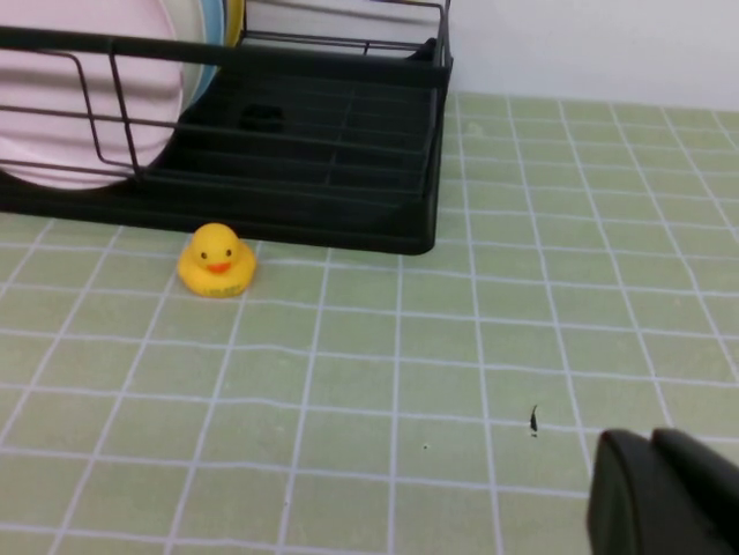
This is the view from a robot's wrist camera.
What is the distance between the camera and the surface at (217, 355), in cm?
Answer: 40.1 centimeters
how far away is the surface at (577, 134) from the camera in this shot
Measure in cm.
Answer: 64.1 centimeters
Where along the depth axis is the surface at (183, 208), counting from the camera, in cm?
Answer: 47.7 centimeters
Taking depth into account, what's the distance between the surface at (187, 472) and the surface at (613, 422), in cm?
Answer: 22.8 centimeters
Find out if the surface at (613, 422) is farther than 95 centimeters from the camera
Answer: No
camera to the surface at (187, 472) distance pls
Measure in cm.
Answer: 34.2 centimeters
